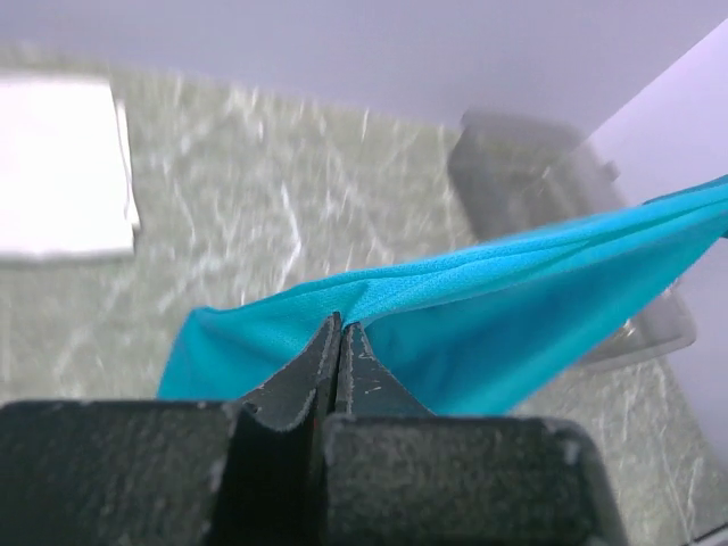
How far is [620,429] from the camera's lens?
0.639 metres

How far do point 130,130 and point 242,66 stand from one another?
18.1 centimetres

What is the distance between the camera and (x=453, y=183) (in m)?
0.731

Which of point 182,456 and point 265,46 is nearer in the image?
point 182,456

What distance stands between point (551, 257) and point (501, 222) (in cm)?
52.1

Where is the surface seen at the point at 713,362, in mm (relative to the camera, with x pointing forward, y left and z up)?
(724, -578, -142)

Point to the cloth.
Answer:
[478,330]

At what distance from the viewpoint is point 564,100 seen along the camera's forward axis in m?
0.811

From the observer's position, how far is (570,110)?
2.751ft

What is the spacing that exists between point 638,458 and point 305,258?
548 millimetres

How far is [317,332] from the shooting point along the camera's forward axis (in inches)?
5.00

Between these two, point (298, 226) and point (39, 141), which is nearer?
point (39, 141)

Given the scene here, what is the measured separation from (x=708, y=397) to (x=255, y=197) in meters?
0.787

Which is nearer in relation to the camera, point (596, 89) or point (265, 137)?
point (265, 137)

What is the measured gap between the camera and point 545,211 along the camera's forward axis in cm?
81.1

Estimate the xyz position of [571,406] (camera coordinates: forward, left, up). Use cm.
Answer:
(61.8, -29.3, -18.3)

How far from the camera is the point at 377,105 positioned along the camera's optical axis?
0.722m

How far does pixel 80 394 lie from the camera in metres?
0.382
